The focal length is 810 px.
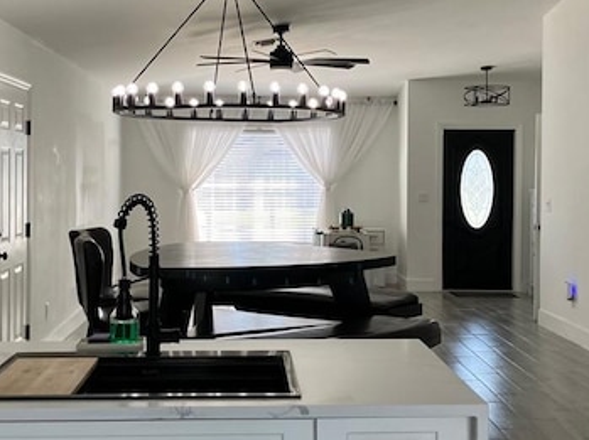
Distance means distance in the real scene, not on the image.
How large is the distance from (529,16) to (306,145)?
4592mm

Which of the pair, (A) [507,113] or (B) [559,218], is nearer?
(B) [559,218]

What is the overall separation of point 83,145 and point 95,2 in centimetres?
327

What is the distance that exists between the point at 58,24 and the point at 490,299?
5.67m

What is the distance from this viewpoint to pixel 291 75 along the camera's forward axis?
8866 millimetres

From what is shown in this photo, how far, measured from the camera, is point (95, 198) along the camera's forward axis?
9.10 m

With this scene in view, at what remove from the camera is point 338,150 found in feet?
36.0

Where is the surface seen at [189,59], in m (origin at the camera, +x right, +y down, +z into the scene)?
(-1.02, -1.56, 7.88)

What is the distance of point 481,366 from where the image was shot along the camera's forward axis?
5769 mm

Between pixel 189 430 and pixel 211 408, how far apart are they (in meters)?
0.07

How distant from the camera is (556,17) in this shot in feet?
22.3

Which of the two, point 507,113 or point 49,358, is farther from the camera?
point 507,113

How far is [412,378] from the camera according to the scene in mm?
2003

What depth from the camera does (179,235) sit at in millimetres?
10917

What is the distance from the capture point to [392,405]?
178cm

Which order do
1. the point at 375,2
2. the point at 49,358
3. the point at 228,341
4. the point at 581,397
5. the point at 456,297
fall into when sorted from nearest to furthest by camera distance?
the point at 49,358 < the point at 228,341 < the point at 581,397 < the point at 375,2 < the point at 456,297

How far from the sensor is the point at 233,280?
13.8ft

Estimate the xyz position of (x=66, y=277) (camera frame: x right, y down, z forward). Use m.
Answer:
(-2.14, 0.54, 7.61)

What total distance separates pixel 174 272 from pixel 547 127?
425 cm

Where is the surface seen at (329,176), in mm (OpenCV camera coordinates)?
(476, -593, 10950)

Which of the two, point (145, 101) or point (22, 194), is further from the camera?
point (22, 194)

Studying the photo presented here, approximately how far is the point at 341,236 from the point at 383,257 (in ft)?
17.5

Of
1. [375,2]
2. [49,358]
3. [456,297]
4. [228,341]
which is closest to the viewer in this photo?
[49,358]
